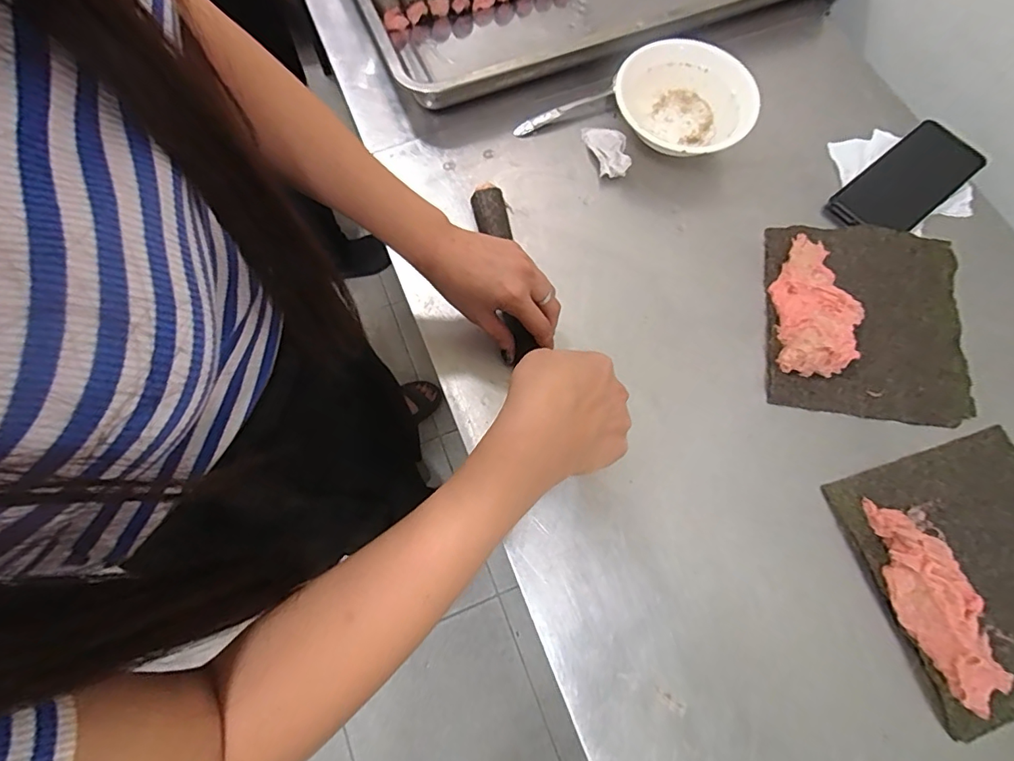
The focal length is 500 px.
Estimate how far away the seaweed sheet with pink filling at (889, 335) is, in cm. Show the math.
Edge pixels: (767, 327), (961, 327)
Physical size ~ 18.4 cm
Apparent size = 961 - 767 = 194 px
Distance = focal length * physical size / apparent size = 500 * 18.4 / 194 = 47.4 cm
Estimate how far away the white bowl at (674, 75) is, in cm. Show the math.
Edge pixels: (614, 97), (760, 97)
Physical size ~ 15.7 cm
Apparent size = 760 - 614 = 146 px
Distance = focal length * physical size / apparent size = 500 * 15.7 / 146 = 53.8 cm
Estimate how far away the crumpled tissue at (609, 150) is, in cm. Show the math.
Edge pixels: (581, 139), (626, 139)
Physical size ~ 4.8 cm
Apparent size = 626 - 581 = 45 px
Distance = focal length * physical size / apparent size = 500 * 4.8 / 45 = 53.3 cm
